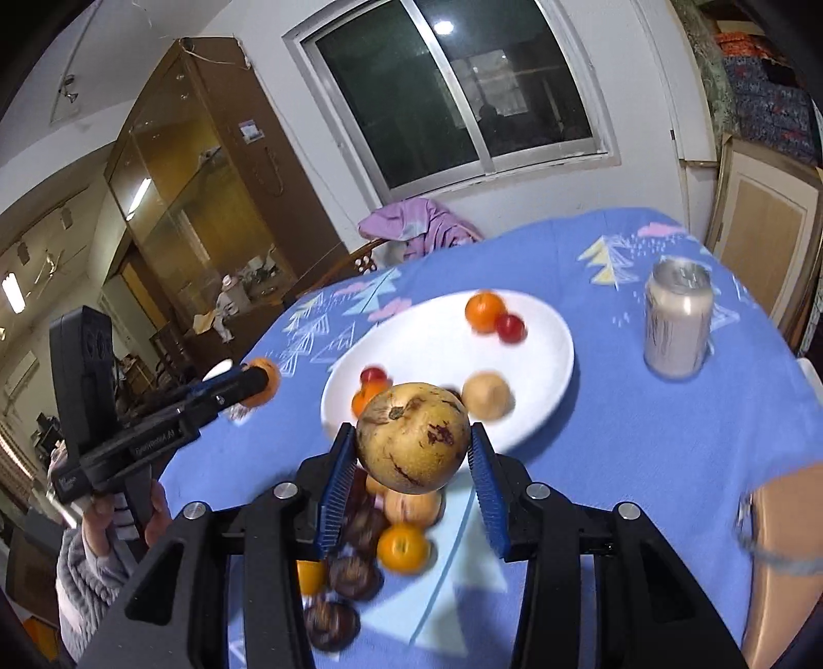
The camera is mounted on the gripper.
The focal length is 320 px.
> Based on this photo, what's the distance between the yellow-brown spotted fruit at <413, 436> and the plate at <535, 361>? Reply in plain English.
distance from the yellow-brown spotted fruit at <413, 436> to the plate at <535, 361> is roughly 0.230 meters
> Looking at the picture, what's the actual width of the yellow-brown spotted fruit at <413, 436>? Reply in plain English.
To grasp the yellow-brown spotted fruit at <413, 436>, the gripper must open about 0.040 meters.
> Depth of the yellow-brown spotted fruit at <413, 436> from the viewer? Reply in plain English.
The distance between the lens and the yellow-brown spotted fruit at <413, 436> is 0.101 meters.
